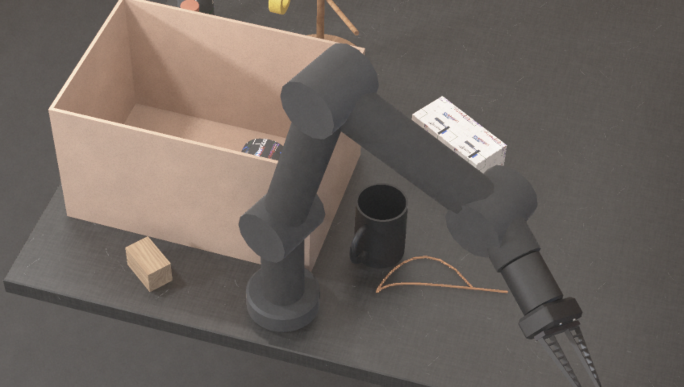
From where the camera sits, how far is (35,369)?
2924 mm

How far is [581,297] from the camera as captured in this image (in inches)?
82.09

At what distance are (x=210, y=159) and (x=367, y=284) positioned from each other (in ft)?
0.987

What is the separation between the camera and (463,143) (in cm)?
219.0

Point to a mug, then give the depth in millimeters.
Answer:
(375, 234), 2061 millimeters

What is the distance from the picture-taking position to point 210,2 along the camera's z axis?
2403 millimetres

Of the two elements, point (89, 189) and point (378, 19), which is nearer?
point (89, 189)

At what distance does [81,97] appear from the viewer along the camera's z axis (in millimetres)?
2106

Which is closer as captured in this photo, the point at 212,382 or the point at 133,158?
the point at 133,158

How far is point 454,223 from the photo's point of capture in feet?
5.850

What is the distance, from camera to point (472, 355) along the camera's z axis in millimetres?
2012

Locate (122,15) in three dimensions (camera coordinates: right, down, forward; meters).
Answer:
(-0.331, -0.267, 2.187)

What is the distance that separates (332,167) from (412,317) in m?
0.242

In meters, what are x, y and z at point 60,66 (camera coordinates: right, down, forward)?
(-0.686, -0.309, 3.538)

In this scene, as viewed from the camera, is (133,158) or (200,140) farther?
(200,140)

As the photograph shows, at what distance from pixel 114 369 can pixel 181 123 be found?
2.634 feet

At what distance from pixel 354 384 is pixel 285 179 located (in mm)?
1177

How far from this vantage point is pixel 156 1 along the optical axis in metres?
3.713
